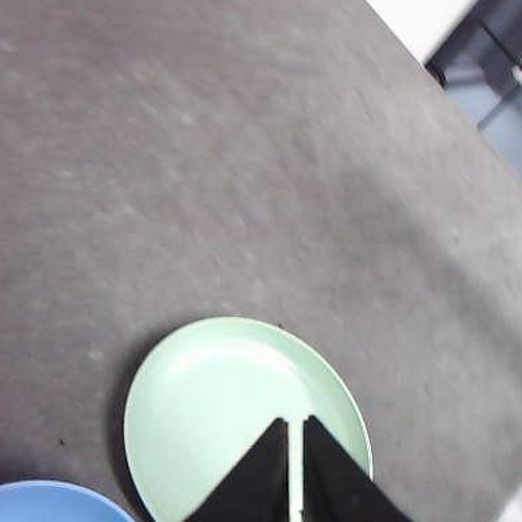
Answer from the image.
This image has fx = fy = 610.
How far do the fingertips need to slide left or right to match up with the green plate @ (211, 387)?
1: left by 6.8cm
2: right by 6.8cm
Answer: 1
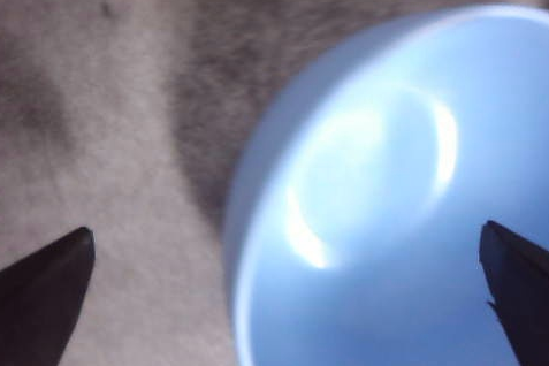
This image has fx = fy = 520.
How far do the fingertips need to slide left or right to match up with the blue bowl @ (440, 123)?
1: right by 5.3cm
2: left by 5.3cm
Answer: 1
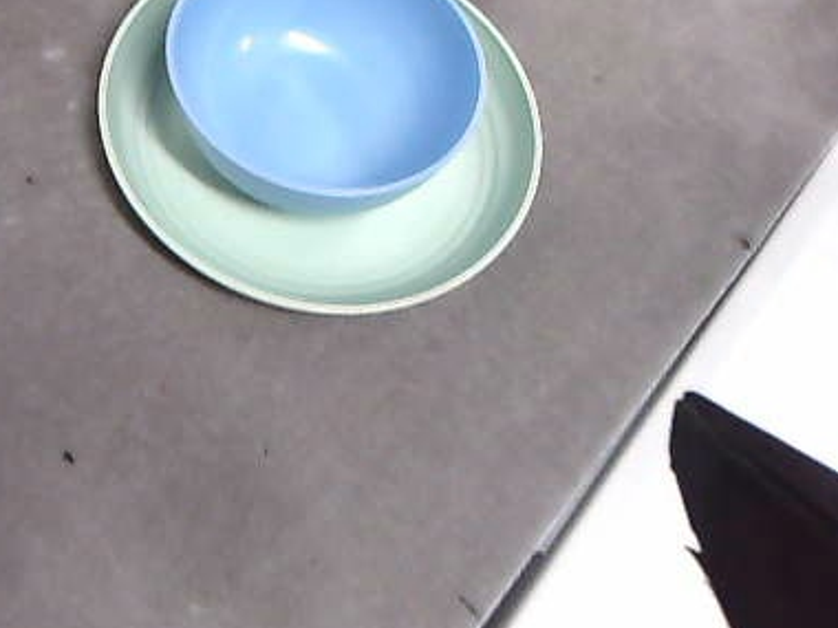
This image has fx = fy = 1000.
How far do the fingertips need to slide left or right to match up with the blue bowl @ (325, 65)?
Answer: Right by 0.8cm
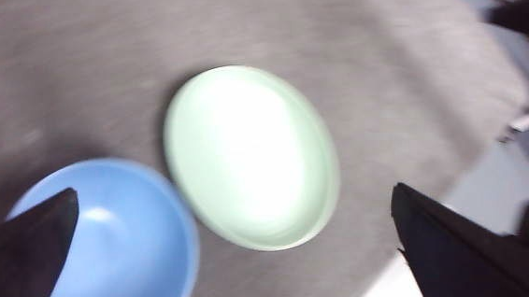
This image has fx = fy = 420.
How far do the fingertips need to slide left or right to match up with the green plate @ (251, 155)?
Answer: Right by 1.5cm
